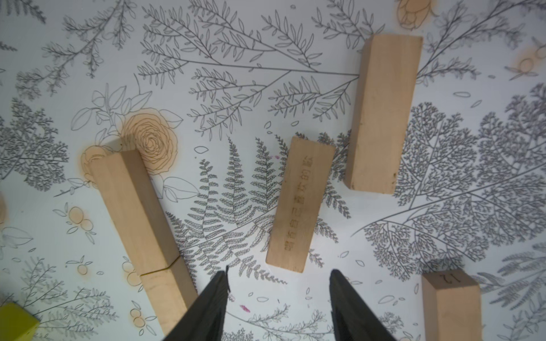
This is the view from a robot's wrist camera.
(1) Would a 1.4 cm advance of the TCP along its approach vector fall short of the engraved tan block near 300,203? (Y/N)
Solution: Y
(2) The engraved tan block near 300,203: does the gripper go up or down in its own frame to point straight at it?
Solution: up
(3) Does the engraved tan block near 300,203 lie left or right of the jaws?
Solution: right
